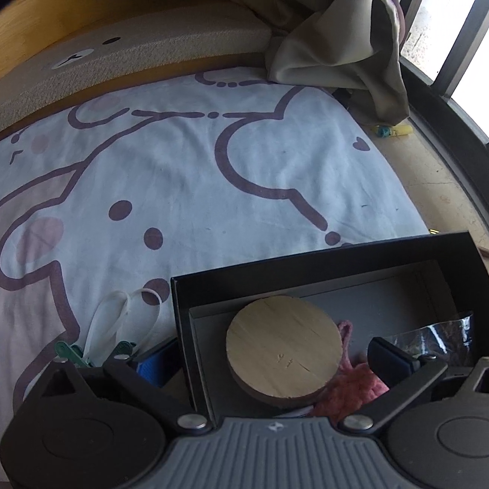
- In camera terms, the target is the round wooden lid located at column 283, row 343: what left/right, up/down and forward/back move should the black box located at column 395, row 286 make to get there? In m, please. Roughly is fine.
= 0.09 to the left / 0.03 down / 0.06 back
- Is the round wooden lid narrow enough to grasp if the fingers open to 0.03 m?
= no
